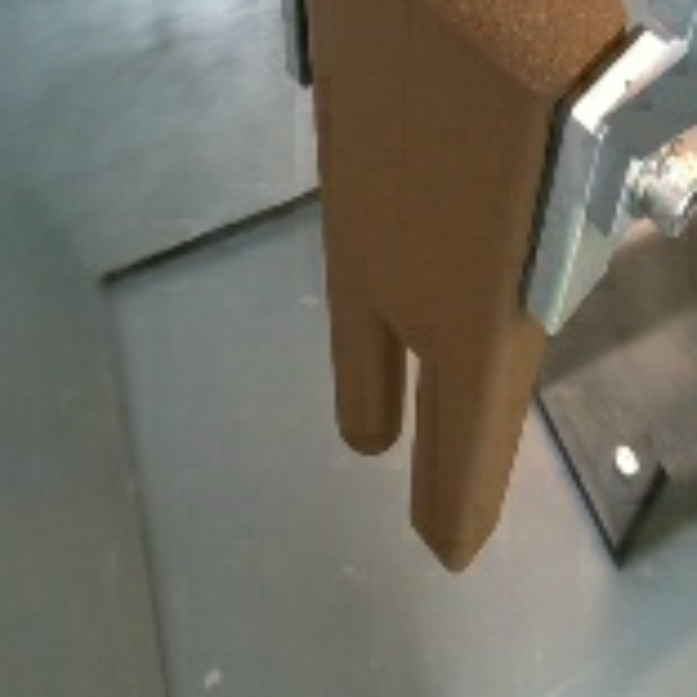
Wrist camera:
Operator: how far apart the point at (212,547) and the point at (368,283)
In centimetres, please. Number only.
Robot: 20.2
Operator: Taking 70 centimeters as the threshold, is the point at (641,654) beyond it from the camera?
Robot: nope
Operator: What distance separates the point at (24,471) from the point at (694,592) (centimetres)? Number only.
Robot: 30.7
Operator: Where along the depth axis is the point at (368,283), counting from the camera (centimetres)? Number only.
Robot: 17.8
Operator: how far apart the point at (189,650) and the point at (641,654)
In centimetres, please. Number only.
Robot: 20.4
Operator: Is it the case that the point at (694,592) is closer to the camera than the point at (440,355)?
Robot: nope
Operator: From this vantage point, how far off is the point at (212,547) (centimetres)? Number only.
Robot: 34.8
